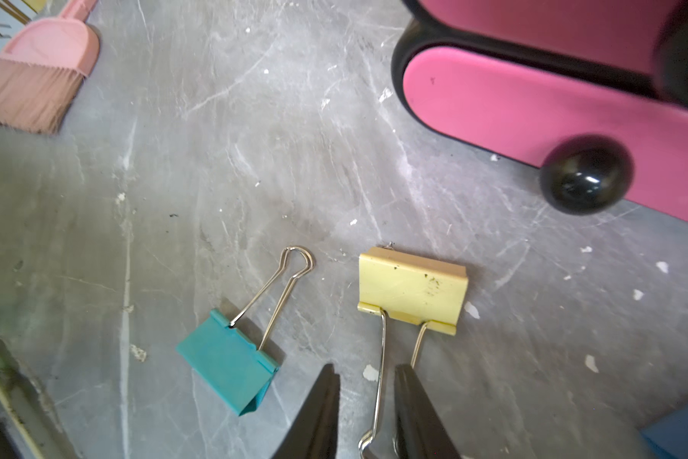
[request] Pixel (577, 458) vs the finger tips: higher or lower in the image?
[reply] Lower.
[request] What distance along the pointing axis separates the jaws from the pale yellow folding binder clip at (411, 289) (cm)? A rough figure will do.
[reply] 4 cm.
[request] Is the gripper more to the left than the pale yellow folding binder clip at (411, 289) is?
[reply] Yes.
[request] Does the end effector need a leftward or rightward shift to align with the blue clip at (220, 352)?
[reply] Left.
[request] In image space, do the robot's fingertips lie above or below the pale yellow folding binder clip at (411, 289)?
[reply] Below.
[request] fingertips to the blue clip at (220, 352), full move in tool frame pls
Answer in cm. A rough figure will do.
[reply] 8 cm to the left, 3 cm down, 3 cm forward.
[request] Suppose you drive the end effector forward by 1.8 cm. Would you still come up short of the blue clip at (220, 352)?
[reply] Yes.
